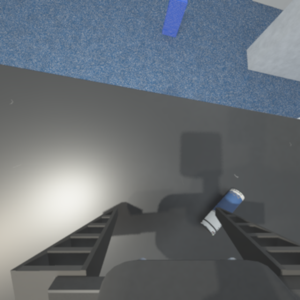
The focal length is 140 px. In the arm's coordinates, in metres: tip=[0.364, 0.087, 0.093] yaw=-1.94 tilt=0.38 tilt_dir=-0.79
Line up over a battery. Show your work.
Battery: at (226, 204)
Going straight down, the gripper lands at: (160, 206)
Offset right in the picture ≈ 0.064 m
Offset up in the picture ≈ 0.002 m
Picture right, in the arm's axes = (cos(yaw), sin(yaw)) = (cos(-1.94), sin(-1.94)) = (-0.361, -0.933)
Picture up, in the arm's axes = (-sin(yaw), cos(yaw)) = (0.933, -0.361)
Move = offset right · picture right + offset up · picture up = 0.064 · (-0.361, -0.933) + 0.002 · (0.933, -0.361) = (-0.021, -0.060) m
New position = tip + move = (0.364, 0.087) + (-0.021, -0.060) = (0.343, 0.027) m
Length of the move = √((-0.021)² + (-0.060)²) = 0.064 m
Lined up before moving (within 0.02 m)? 0.064 ≥ 0.02, so no
